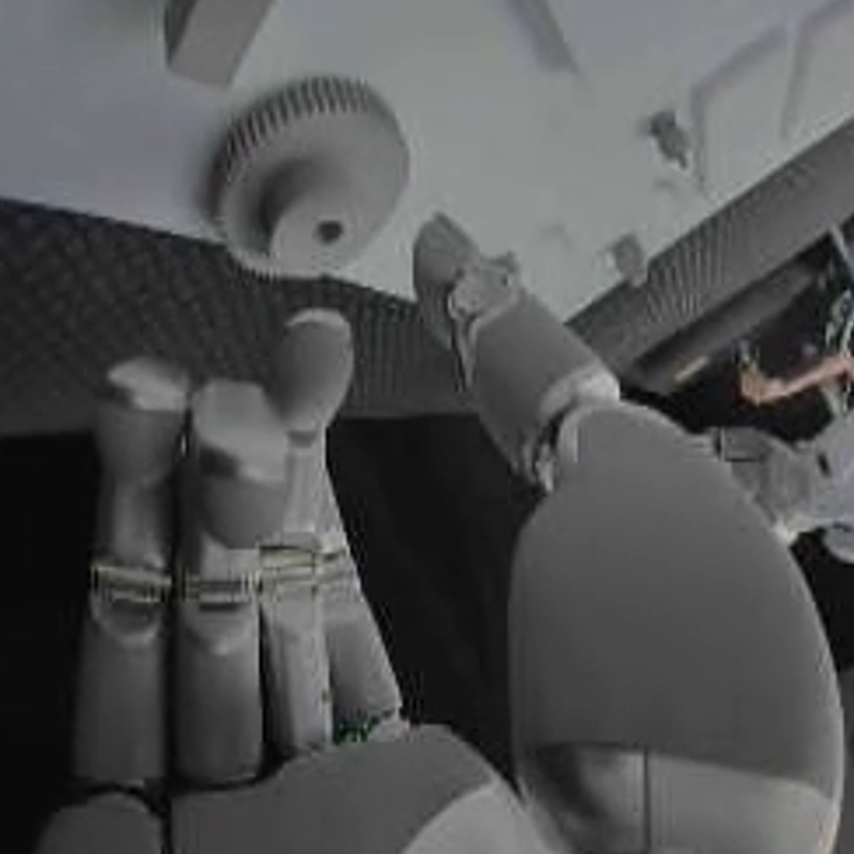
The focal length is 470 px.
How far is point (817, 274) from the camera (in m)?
1.048
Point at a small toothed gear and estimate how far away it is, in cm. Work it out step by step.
Location: (309, 173)
Edges: (311, 78), (311, 274)
Size in the image = 274 − 78 = 196 px
Physical size ≈ 4.9 cm
Depth = focal length × physical size ÷ size in the image = 470 × 4.9 ÷ 196 = 11.8 cm
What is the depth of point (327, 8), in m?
0.091
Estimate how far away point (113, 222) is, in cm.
11.8
